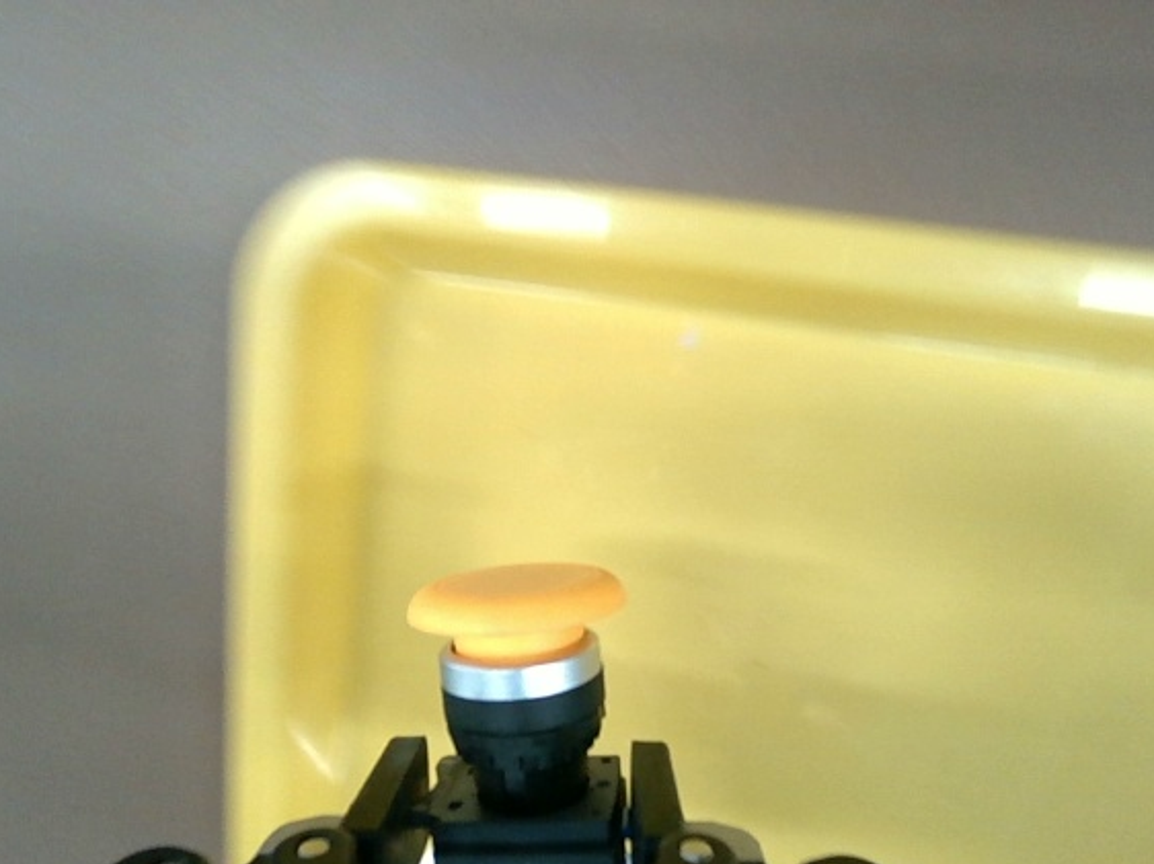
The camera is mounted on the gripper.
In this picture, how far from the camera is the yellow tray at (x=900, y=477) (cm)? 21.2
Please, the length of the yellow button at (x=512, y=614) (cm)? 3.9
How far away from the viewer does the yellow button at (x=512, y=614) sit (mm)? 141
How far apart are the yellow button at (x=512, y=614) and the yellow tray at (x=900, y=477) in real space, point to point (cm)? 12.3
